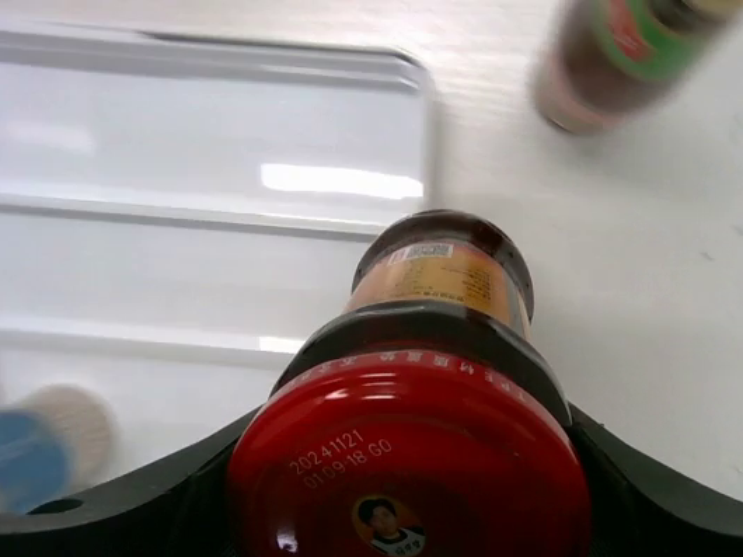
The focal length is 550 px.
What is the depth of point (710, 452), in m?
0.342
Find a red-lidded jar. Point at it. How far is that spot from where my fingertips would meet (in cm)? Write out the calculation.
Where the fingertips would meet: pixel (422, 406), depth ≈ 14.9 cm
Red-lidded jar: pixel (410, 497), depth ≈ 9.4 cm
Ahead = object depth − fingertip depth = 9.4 − 14.9 = -5.5 cm
Right of the fingertips ≈ 0.0 cm
Down from the fingertips ≈ 1.0 cm
Total distance = √(ahead² + right² + down²) = √((-5.5)² + 0.0² + 1.0²) = 5.6 cm
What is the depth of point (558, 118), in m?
0.272
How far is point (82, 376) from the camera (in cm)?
34.1
